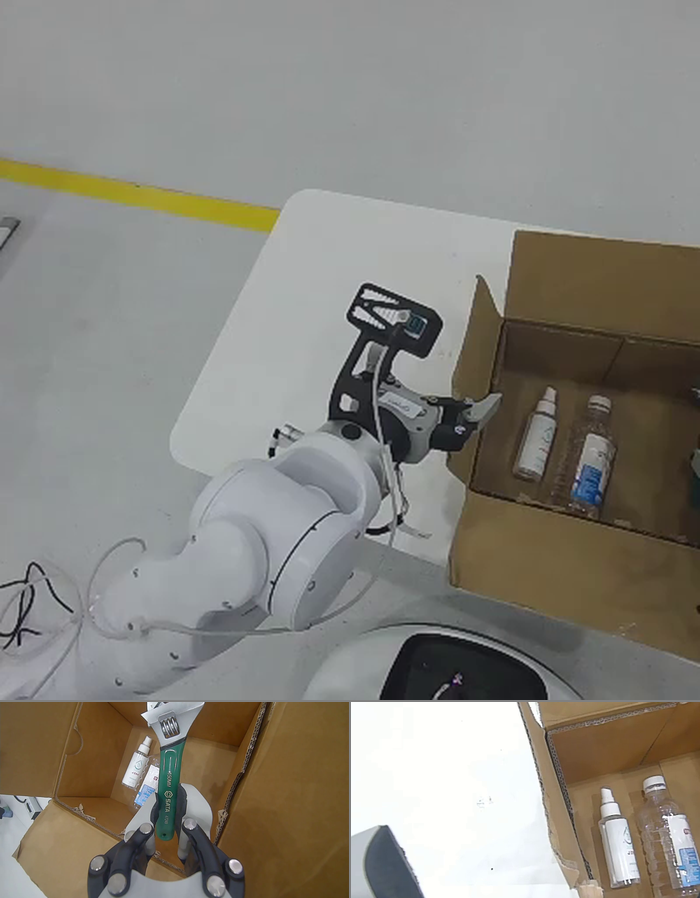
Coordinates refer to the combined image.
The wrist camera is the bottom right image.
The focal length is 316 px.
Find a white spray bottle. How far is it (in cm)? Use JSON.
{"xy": [617, 847], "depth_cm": 41.5}
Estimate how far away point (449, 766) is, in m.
0.473
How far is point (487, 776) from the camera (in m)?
0.473
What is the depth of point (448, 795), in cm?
46.3
